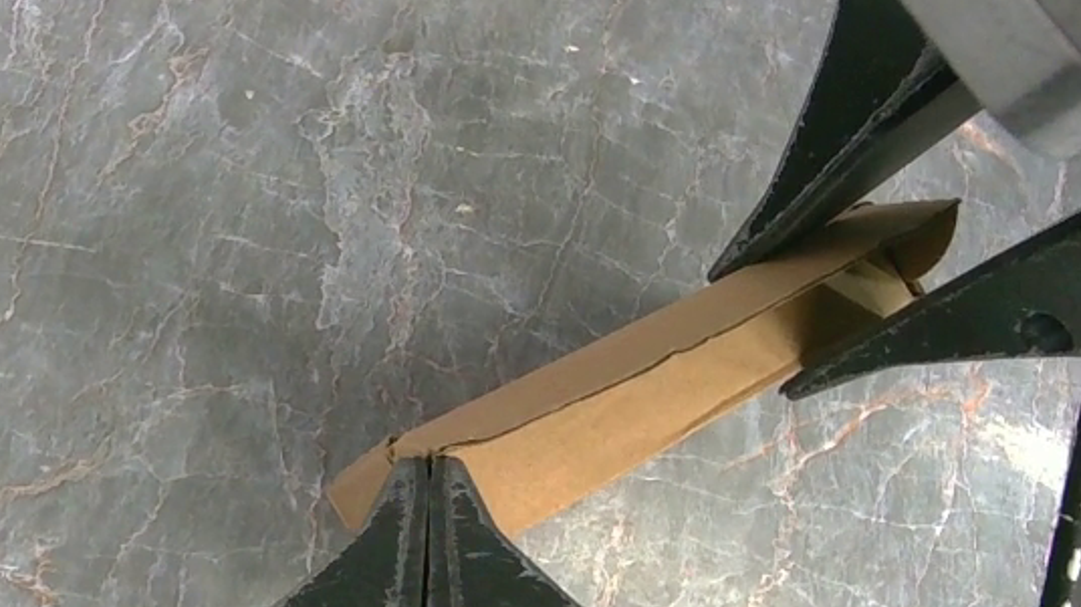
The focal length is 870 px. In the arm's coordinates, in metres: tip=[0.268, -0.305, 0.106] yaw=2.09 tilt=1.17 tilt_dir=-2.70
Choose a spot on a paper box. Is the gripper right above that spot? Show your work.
Paper box: pixel (549, 436)
Going straight down, the gripper lands at: (369, 534)
Offset right in the picture ≈ 0.025 m
Offset up in the picture ≈ 0.010 m
Picture right, in the arm's axes = (cos(yaw), sin(yaw)) = (cos(2.09), sin(2.09)) = (-0.496, 0.868)
Picture up, in the arm's axes = (-sin(yaw), cos(yaw)) = (-0.868, -0.496)
Move = offset right × picture right + offset up × picture up = 0.025 × (-0.496, 0.868) + 0.010 × (-0.868, -0.496) = (-0.021, 0.017) m
Target = tip + move = (0.268, -0.305) + (-0.021, 0.017) = (0.247, -0.288) m
Distance to move = √((-0.021)² + 0.017²) = 0.027 m
Lined up (within 0.02 m)? 0.027 ≥ 0.02, so no
